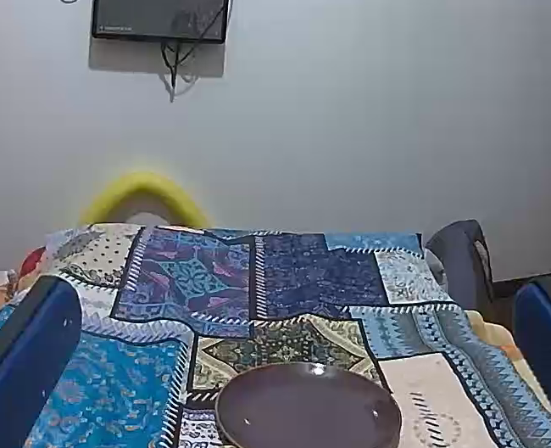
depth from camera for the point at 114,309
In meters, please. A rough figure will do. The camera is 0.7 m from the point at 114,309.
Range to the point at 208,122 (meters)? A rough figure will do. It's about 1.6 m away.
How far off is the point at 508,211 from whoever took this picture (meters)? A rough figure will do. Roughly 1.9 m from the viewpoint.
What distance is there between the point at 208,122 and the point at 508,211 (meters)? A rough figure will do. It comes to 1.2 m.
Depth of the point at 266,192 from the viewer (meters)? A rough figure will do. 1.7 m, roughly.
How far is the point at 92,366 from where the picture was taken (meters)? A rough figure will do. The point at 92,366 sits about 0.6 m away.
